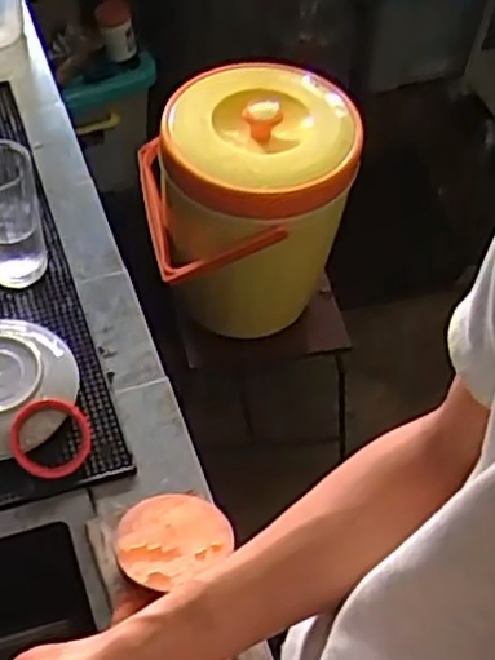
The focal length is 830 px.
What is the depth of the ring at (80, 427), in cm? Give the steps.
Opposite edges: (9, 439), (93, 439)
Real size: about 7.7 cm
Size in pixels = 93 - 9 = 84 px
Distance = focal length * real size / size in pixels = 830 * 7.7 / 84 = 76.1 cm
